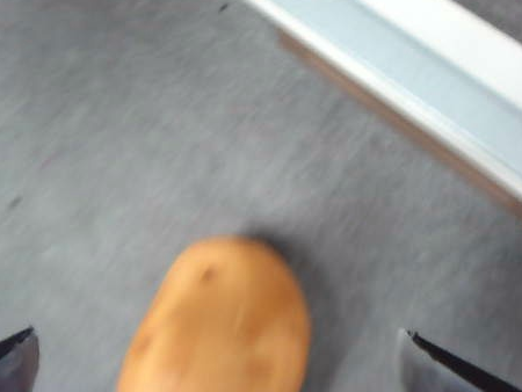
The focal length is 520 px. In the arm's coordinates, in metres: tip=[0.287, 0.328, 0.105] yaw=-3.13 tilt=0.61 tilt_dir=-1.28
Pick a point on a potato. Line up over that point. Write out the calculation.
Potato: pixel (215, 361)
Going straight down, the gripper lands at: (246, 345)
Error right in the picture ≈ -0.009 m
Error up in the picture ≈ -0.005 m
Picture right, in the arm's axes = (cos(yaw), sin(yaw)) = (cos(-3.13), sin(-3.13)) = (-1.000, -0.012)
Picture up, in the arm's axes = (-sin(yaw), cos(yaw)) = (0.012, -1.000)
Move = error right × picture right + error up × picture up = -0.009 × (-1.000, -0.012) + (-0.005) × (0.012, -1.000) = (0.009, 0.005) m
Goal = tip + move = (0.287, 0.328) + (0.009, 0.005) = (0.296, 0.333) m
Length of the move = √(0.009² + 0.005²) = 0.010 m
Lined up already (within 0.02 m)? 0.010 < 0.02, so yes
